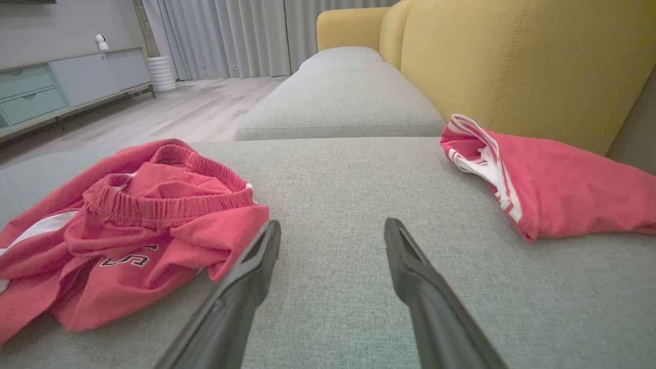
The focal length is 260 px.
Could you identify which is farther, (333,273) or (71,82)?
(71,82)

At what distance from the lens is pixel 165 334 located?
157 millimetres

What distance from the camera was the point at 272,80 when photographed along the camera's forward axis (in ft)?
11.239

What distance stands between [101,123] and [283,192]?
104.99 inches

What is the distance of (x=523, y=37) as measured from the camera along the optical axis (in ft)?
1.536

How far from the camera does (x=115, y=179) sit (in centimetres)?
21.2

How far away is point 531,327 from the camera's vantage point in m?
0.150

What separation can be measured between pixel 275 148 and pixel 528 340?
360 millimetres

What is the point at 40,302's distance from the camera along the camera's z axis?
0.510 feet

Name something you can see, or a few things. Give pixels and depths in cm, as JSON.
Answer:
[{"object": "yellow backrest", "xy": [490, 61], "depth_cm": 52.6}, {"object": "garment", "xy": [135, 228], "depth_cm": 17.4}]

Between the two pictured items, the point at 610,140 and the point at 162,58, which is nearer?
the point at 610,140

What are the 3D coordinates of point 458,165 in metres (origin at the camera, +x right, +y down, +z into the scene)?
(0.147, -0.021, 0.291)

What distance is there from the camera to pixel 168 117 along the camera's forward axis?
6.998 feet

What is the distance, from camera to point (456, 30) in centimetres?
69.9

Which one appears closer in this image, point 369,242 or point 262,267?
point 262,267

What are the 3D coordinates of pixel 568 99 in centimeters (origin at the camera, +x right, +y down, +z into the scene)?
(46.6, -16.6, 49.4)

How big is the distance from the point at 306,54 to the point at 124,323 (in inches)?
152.53

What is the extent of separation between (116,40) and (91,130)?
1460 millimetres
